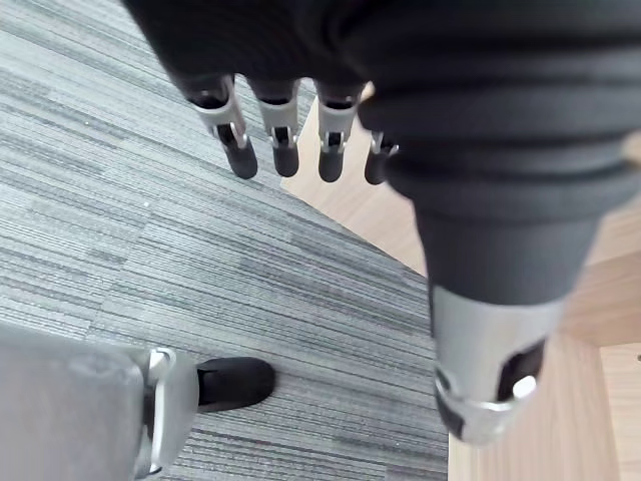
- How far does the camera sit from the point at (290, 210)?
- Roughly 22.8 in from the viewpoint.
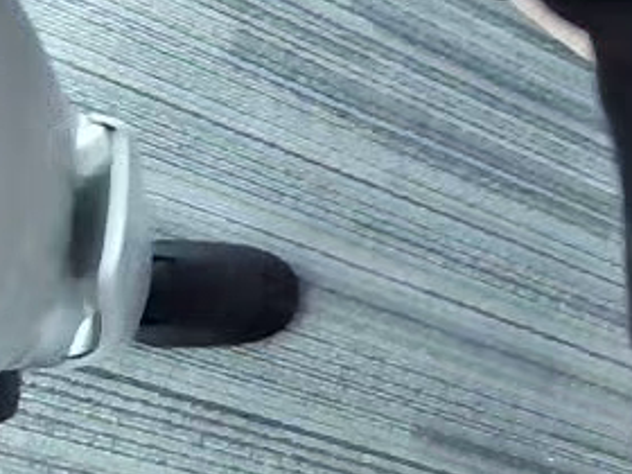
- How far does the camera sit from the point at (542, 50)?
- Roughly 22.3 in from the viewpoint.
